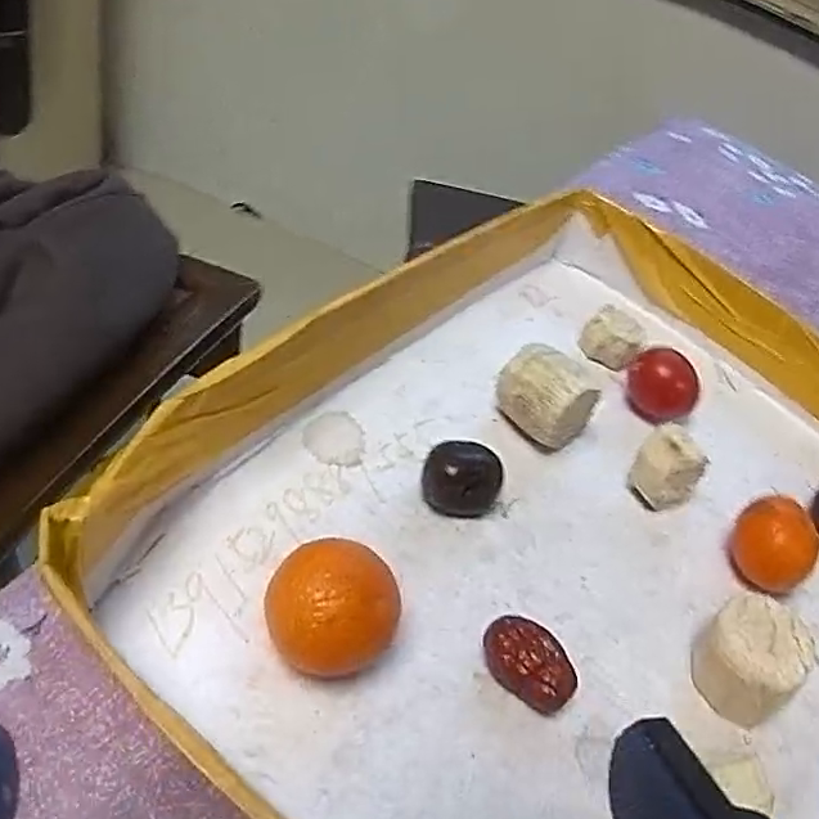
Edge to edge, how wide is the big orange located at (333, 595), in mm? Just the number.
35
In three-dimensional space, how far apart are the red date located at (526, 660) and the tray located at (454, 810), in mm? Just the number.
45
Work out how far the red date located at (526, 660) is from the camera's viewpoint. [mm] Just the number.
203
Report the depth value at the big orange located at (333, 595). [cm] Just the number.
18.9
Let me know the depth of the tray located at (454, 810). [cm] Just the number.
18.7
